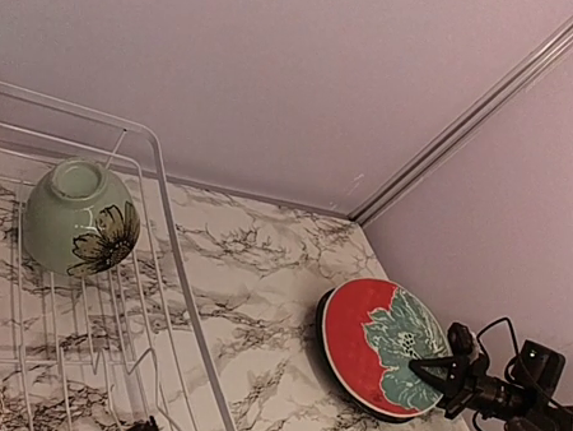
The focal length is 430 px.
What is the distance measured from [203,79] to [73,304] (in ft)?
0.97

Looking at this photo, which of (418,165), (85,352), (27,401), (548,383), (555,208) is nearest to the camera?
(27,401)

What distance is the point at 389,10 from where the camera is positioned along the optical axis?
514mm

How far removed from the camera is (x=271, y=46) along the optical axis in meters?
0.50

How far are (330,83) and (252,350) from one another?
37.3 cm

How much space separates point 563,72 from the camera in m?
0.67

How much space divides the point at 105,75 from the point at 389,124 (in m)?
0.47

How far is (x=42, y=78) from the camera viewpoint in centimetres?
40.2

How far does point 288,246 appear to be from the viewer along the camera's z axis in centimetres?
67.3

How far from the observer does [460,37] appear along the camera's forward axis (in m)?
0.60

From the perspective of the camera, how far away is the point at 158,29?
16.65 inches

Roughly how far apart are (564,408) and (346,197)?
22.20 inches

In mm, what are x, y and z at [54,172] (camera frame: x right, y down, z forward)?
(-204, -38, 340)

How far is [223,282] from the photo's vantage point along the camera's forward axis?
0.53 m

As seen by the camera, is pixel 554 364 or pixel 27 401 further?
pixel 554 364

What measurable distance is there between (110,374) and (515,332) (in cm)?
66.1

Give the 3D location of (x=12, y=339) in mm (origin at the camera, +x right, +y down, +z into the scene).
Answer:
(-236, 102, 307)

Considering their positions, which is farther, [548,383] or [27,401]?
[548,383]

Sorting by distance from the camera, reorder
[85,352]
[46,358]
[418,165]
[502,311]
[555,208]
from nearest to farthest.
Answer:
[46,358] → [85,352] → [555,208] → [502,311] → [418,165]

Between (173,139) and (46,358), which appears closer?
(46,358)

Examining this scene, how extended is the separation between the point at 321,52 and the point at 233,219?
265mm

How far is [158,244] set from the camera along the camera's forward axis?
1.628ft

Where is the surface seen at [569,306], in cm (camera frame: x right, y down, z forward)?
(48.4, 15.6, 61.5)
